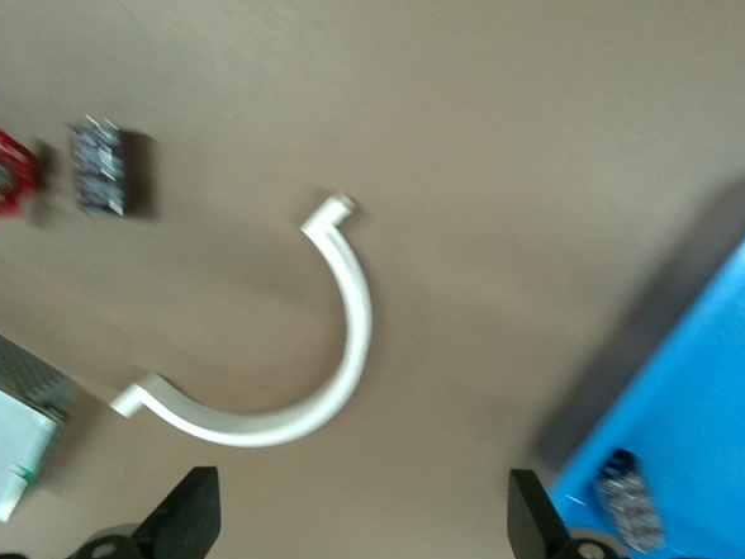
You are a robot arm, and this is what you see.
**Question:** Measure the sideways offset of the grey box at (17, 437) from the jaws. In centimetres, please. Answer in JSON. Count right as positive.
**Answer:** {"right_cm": -22.5}

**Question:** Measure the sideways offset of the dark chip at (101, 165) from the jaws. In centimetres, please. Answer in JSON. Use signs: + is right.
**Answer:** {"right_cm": -14.5}

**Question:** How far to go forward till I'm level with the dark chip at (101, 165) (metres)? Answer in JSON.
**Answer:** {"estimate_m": 0.105}

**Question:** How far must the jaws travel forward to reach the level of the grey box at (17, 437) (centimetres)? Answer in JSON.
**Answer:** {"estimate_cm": 13.6}

